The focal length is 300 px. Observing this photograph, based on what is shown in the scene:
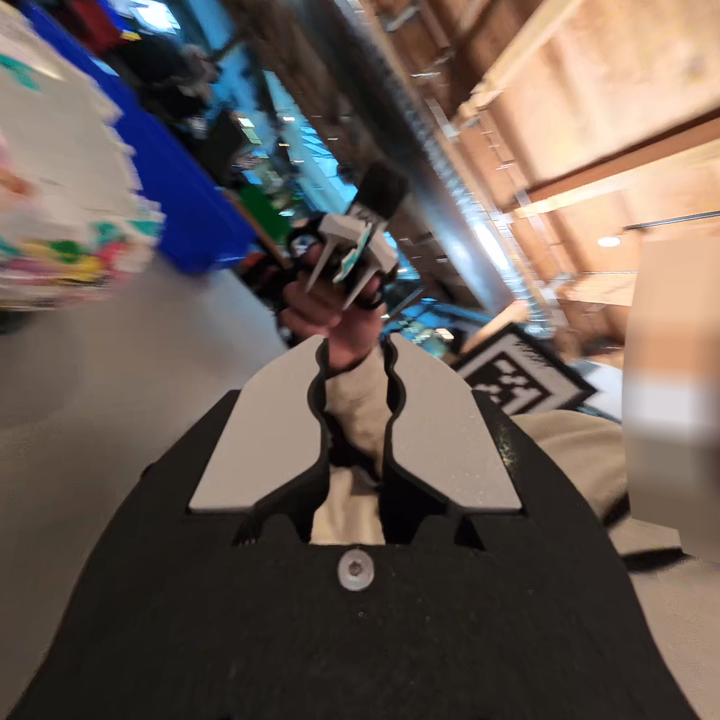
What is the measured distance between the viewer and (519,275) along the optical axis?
3819 mm

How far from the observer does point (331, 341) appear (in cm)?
29.9

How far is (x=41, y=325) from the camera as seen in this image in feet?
0.622

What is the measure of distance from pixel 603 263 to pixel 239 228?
14.361 ft

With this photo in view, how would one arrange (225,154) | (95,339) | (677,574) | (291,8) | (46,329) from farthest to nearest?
(291,8), (225,154), (677,574), (95,339), (46,329)

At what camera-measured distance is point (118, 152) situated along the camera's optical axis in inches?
6.80

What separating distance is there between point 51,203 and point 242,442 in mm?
129

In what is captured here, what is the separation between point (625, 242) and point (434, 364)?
13.938ft

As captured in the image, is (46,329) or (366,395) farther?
(366,395)

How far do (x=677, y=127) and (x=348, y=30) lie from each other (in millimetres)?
3395

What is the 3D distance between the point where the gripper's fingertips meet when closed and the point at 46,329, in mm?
203

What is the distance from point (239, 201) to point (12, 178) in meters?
1.758

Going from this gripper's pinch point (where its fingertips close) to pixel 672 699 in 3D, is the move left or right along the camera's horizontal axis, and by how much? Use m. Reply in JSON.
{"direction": "right", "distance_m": 0.043}

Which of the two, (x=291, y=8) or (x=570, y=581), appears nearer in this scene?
(x=570, y=581)

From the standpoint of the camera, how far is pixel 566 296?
3855 millimetres

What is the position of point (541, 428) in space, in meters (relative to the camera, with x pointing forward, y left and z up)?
(0.404, -0.242, -0.092)

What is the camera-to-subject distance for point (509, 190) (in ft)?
12.642

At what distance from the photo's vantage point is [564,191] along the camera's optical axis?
2.876 m

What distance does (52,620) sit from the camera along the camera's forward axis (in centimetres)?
11.1

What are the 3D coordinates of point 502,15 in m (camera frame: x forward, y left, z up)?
(2.639, -1.243, 3.012)

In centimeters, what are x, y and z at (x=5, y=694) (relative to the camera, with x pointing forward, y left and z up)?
(9.3, 10.9, -10.3)

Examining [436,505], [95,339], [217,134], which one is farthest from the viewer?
[217,134]

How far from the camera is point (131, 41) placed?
6.356 ft

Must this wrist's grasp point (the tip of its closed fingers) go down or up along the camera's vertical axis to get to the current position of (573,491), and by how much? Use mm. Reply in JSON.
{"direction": "down", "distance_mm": 38}

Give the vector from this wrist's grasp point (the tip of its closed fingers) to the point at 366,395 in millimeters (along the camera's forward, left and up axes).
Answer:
(253, -10, -57)

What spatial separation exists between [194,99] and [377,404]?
3.782 m

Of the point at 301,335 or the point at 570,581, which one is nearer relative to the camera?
the point at 570,581
